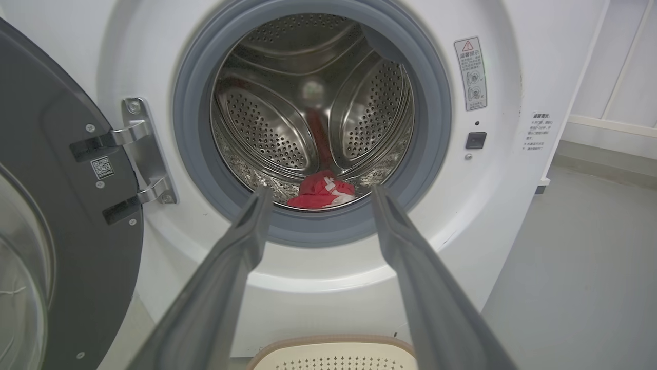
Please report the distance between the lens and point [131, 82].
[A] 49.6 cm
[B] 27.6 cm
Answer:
B
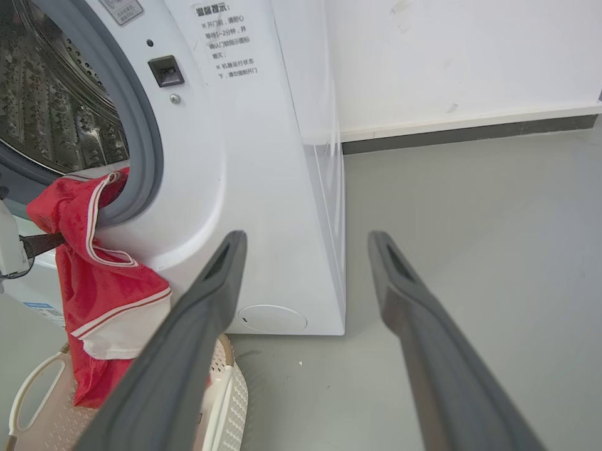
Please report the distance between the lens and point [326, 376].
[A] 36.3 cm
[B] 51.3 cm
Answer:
B
